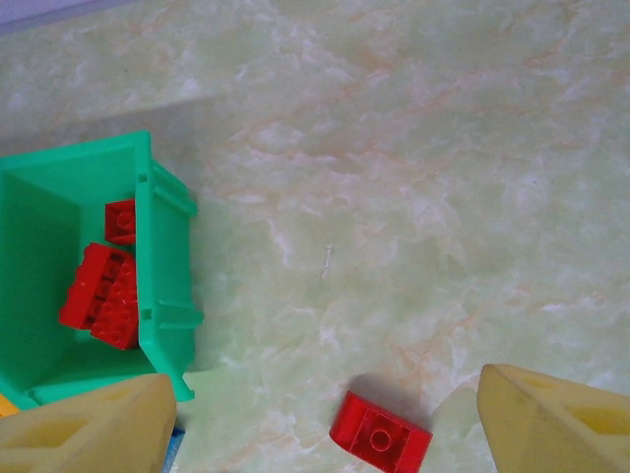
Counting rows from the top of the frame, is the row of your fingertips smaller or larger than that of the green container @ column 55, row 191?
larger

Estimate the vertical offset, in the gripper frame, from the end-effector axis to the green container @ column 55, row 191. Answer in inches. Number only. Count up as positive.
-0.9

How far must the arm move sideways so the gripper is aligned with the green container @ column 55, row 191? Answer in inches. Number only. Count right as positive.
-8.3

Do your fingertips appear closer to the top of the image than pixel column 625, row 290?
no

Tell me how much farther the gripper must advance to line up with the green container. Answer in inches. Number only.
8.7

